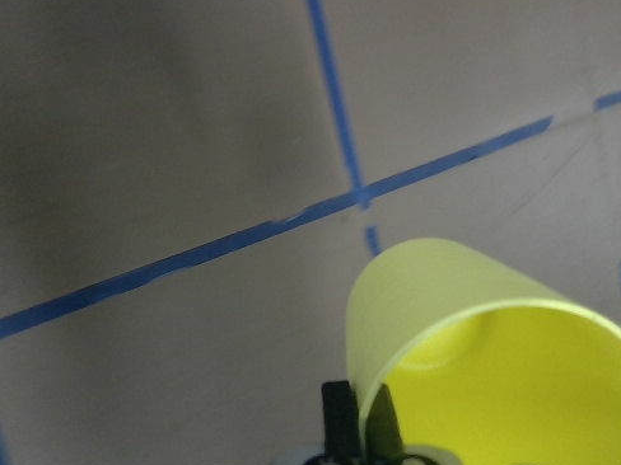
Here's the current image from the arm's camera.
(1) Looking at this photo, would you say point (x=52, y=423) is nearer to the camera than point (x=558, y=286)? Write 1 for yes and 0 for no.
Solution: 1
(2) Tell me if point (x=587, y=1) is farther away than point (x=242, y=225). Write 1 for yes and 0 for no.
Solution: 1
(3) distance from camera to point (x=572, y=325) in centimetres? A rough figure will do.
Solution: Roughly 18 cm.
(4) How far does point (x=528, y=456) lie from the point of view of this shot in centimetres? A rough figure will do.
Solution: Roughly 19 cm.
